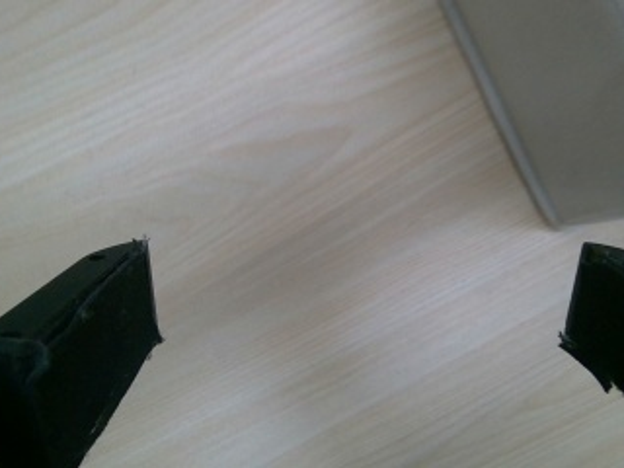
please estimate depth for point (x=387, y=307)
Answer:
Measured from the camera, point (x=387, y=307) is 8.6 inches away.
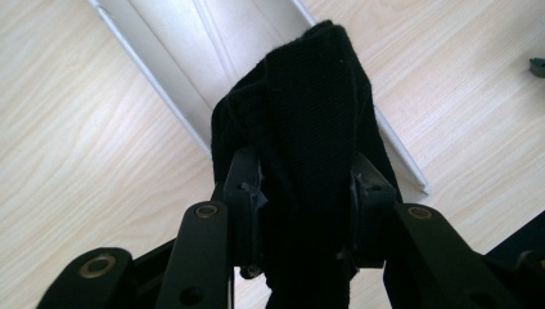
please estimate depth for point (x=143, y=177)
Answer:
Measured from the camera, point (x=143, y=177) is 11.5 inches away.
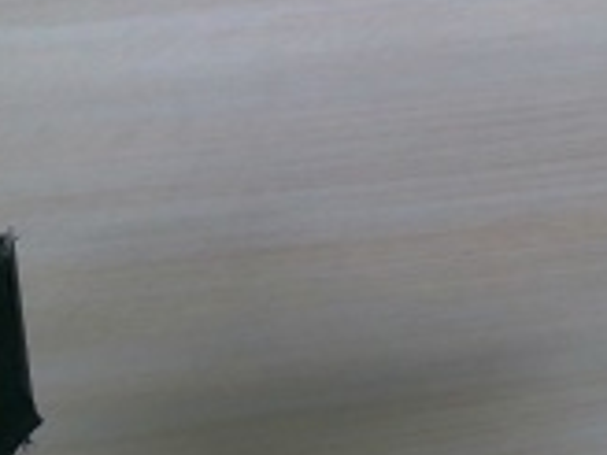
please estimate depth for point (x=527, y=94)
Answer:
Measured from the camera, point (x=527, y=94) is 6.4 inches away.
